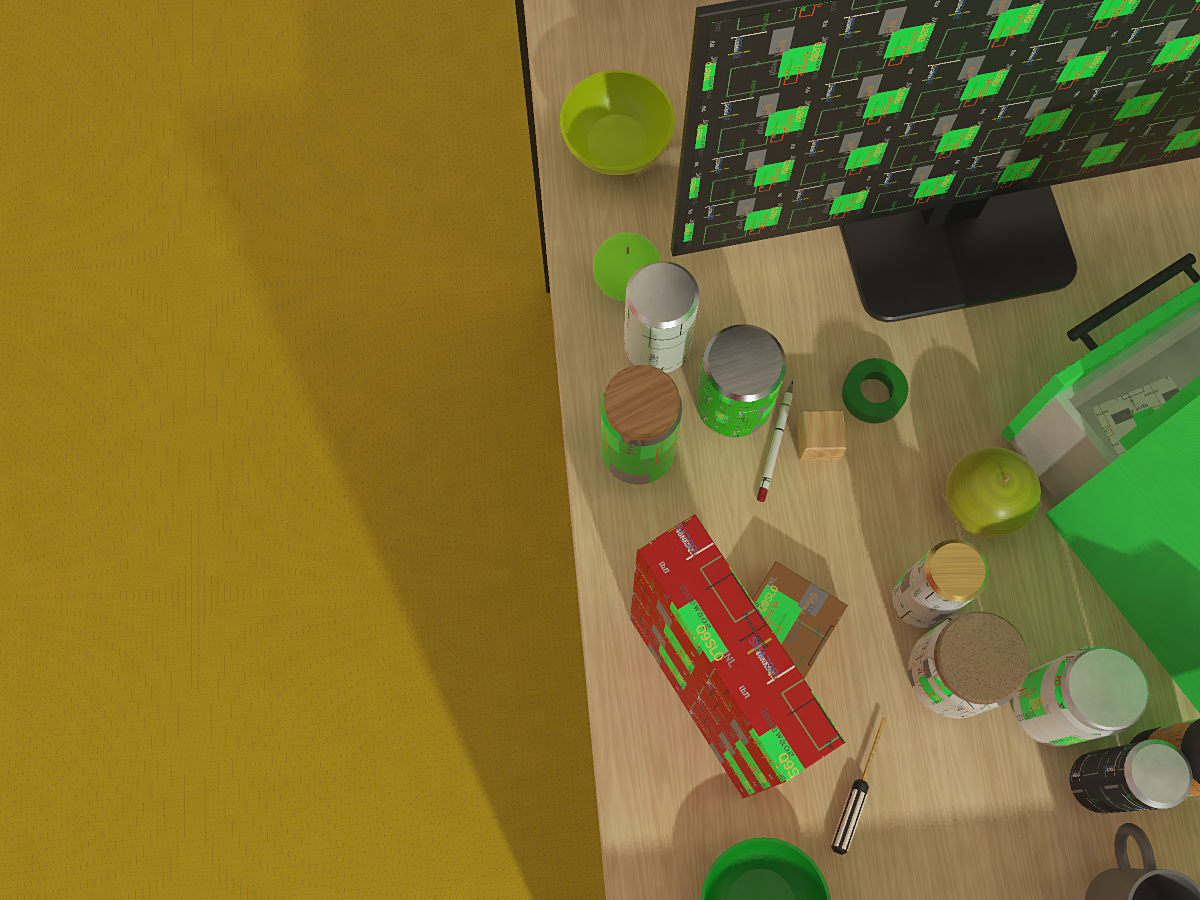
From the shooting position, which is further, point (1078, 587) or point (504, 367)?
point (504, 367)

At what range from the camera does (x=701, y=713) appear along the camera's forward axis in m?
1.066

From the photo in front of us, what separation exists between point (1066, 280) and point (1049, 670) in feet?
1.355

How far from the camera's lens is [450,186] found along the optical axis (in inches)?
89.76

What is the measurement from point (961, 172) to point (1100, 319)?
184mm

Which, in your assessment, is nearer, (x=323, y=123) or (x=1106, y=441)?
(x=1106, y=441)

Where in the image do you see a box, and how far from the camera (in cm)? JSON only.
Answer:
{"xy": [726, 662], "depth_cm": 87.6}

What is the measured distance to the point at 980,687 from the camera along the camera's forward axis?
1053 millimetres

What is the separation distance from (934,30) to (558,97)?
504 mm

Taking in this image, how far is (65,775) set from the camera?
1974 millimetres

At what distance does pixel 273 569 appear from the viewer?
207.1cm

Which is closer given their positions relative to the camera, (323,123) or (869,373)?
(869,373)

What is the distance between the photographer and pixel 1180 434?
0.933 metres

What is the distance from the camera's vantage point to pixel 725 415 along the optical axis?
1.168 meters

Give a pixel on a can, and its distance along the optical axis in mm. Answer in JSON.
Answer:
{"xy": [739, 380], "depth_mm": 1125}

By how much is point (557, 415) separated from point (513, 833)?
678 millimetres

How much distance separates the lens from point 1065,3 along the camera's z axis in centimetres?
93.2

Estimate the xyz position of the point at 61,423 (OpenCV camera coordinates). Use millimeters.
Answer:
(-908, -45, 2148)

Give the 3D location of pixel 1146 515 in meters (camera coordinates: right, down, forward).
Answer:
(0.445, 0.053, 1.038)
